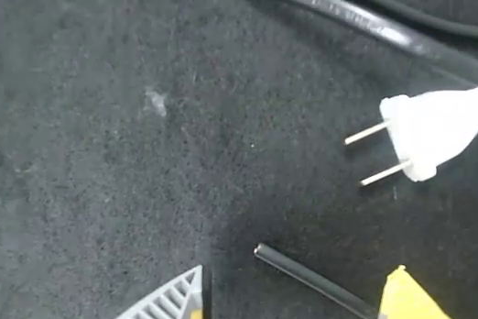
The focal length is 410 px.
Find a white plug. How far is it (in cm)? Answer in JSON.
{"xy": [432, 126], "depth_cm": 11.0}
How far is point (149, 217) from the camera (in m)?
0.130
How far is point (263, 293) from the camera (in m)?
0.134
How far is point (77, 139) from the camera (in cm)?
12.6
